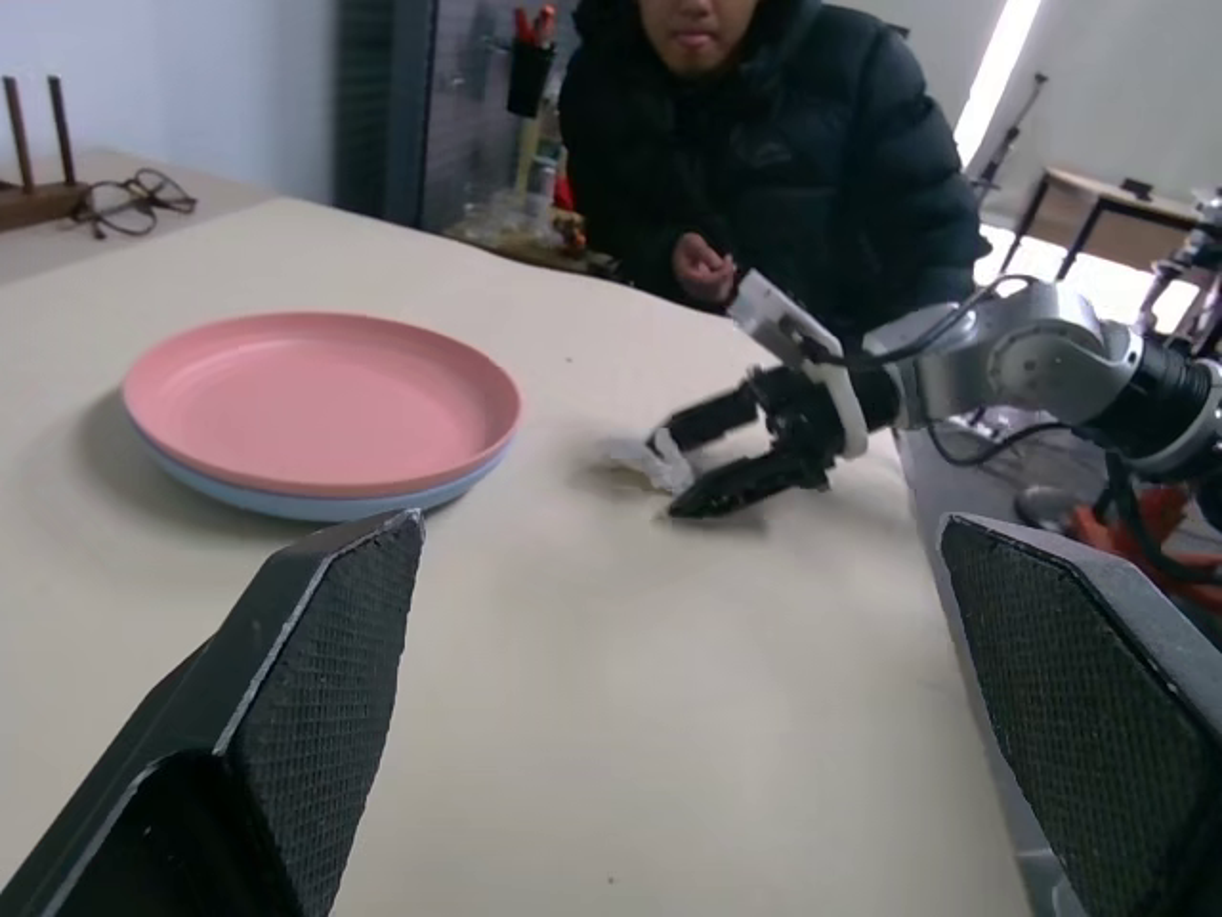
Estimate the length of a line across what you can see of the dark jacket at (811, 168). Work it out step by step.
Actual span ≈ 50.0 cm
Edges: (569, 168), (959, 168)
Span in pixels = 959 - 569 = 390 px
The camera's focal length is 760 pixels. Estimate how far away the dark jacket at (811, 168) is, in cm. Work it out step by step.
Distance from the camera = focal length · actual span / span in pixels = 760 · 50.0 / 390 = 97.4 cm
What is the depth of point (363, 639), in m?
0.082
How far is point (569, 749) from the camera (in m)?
0.264
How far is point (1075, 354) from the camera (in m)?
0.377
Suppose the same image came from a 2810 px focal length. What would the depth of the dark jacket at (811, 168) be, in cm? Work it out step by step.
Distance from the camera = focal length · actual span / span in pixels = 2810 · 50.0 / 390 = 360.3 cm
